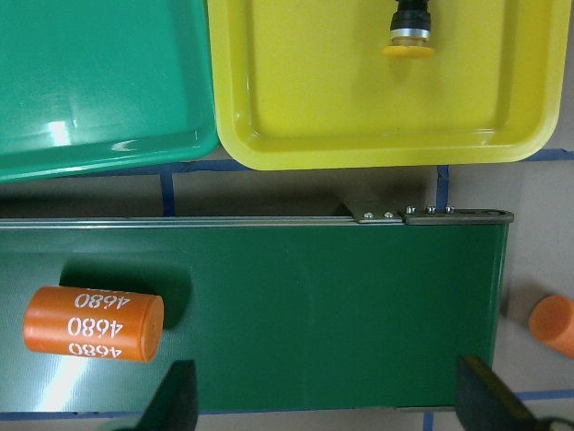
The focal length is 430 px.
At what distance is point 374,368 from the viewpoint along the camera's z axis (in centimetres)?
32.8

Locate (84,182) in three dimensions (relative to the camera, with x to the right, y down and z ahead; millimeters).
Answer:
(-172, -28, 365)

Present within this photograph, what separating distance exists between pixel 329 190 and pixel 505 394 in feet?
0.858

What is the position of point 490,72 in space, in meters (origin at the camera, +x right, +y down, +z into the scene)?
(0.164, -0.115, 0.342)

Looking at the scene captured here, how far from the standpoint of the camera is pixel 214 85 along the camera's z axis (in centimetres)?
31.8

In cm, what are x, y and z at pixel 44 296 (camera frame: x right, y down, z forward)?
(-16.8, 5.6, 29.8)

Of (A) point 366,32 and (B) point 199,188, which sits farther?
(B) point 199,188

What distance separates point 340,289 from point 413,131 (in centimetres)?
14.6

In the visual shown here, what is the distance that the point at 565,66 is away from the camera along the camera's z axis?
13.51 inches

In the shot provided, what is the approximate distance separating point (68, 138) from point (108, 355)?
0.590 ft

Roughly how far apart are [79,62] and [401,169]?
27.6 centimetres

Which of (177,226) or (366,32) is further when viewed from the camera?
(366,32)

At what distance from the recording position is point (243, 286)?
0.313 m

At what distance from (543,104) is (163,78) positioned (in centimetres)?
29.5

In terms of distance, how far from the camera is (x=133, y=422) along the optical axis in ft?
1.384

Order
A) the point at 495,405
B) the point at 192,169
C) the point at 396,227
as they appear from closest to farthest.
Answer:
the point at 495,405
the point at 396,227
the point at 192,169

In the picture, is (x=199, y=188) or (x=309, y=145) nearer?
(x=309, y=145)

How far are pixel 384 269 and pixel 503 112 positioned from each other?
16.7cm

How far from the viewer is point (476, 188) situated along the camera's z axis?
14.48 inches

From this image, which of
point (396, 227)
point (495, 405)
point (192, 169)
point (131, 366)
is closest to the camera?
point (495, 405)

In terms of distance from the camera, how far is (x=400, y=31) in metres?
0.307

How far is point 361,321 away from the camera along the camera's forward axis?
1.049ft

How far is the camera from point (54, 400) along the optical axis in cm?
33.5
